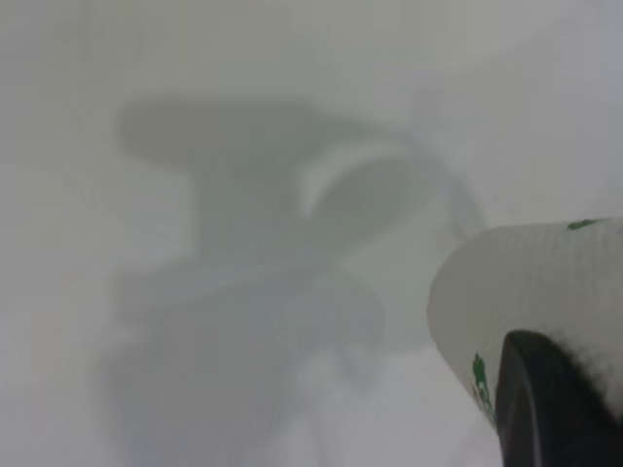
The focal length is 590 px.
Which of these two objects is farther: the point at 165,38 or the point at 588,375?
the point at 165,38

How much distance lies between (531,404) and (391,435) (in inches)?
9.07

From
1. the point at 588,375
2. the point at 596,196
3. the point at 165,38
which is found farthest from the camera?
the point at 596,196

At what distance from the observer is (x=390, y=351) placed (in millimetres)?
312

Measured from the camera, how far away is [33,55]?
28.5 centimetres

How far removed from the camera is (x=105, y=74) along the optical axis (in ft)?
0.948

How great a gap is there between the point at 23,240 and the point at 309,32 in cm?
17.2

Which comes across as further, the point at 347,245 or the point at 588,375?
the point at 347,245

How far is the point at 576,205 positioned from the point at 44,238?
0.271 meters

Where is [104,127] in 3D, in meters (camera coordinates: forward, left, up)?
(0.290, 0.103, 0.055)

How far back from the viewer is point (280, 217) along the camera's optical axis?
0.989 feet

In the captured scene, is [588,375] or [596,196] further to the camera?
[596,196]

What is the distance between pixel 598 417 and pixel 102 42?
0.893ft

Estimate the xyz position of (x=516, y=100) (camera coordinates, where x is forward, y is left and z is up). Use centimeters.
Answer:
(31.2, -10.3, 7.3)

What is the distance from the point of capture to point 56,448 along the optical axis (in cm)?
29.5

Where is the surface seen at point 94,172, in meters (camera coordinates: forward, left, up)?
(0.290, 0.108, 0.033)

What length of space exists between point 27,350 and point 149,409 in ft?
0.212

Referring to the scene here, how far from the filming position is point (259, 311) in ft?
0.994

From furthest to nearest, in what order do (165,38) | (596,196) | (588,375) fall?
(596,196)
(165,38)
(588,375)

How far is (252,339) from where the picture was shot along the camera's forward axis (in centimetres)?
30.3

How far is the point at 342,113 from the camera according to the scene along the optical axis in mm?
302

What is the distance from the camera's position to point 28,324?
0.290m

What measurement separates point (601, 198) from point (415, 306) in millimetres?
115
